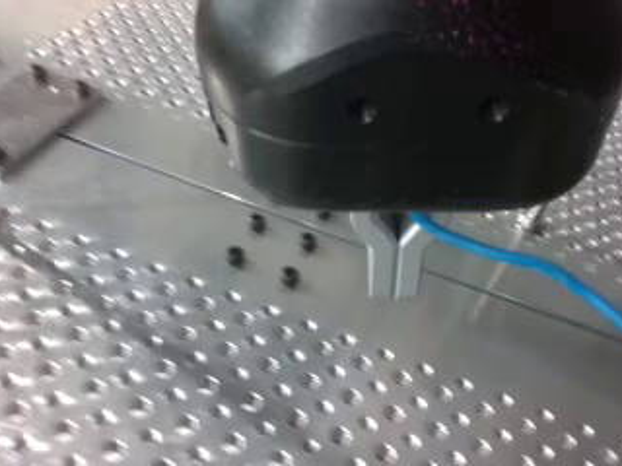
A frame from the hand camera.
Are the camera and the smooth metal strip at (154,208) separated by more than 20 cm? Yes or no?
yes

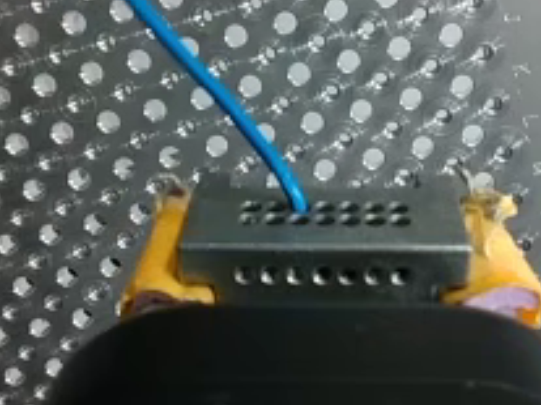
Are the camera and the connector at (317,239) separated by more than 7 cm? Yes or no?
yes

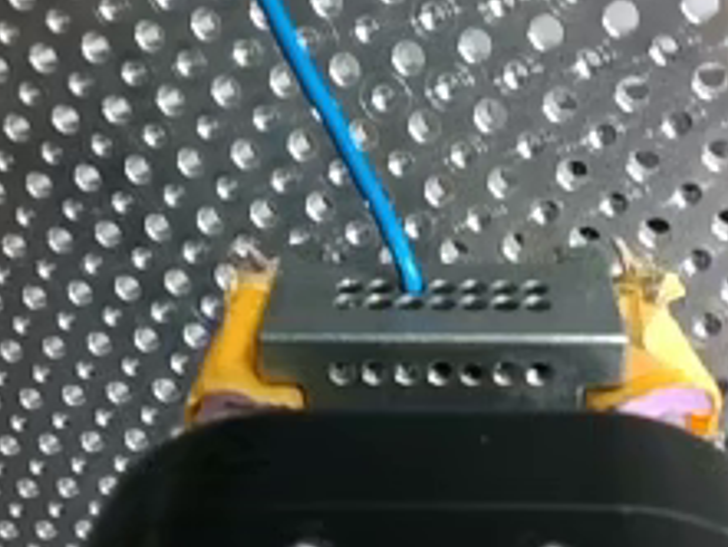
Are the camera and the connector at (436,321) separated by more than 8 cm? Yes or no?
yes

